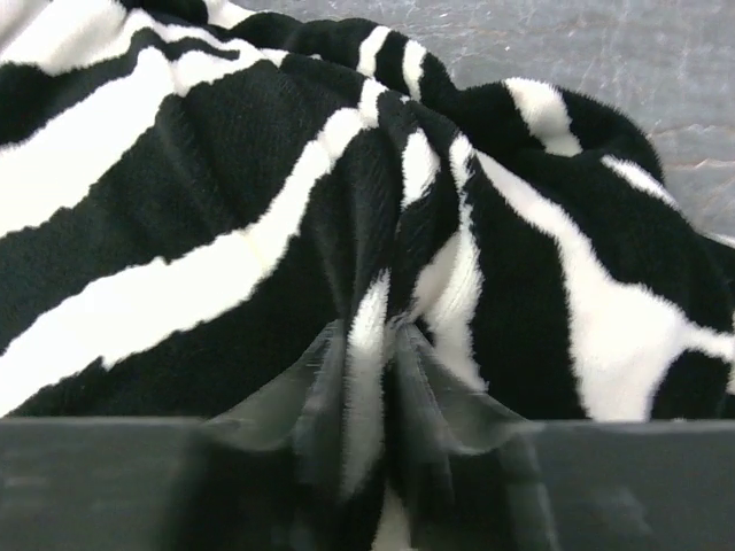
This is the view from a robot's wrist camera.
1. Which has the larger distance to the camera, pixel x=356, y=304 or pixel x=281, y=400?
Pixel x=356, y=304.
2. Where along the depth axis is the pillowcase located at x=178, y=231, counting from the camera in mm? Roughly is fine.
About 143 mm.
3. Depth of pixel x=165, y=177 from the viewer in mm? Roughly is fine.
About 149 mm.
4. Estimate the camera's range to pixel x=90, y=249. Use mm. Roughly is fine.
About 144 mm.
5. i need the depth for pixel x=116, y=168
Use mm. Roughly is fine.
About 153 mm.
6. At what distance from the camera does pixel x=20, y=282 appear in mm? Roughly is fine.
About 145 mm.
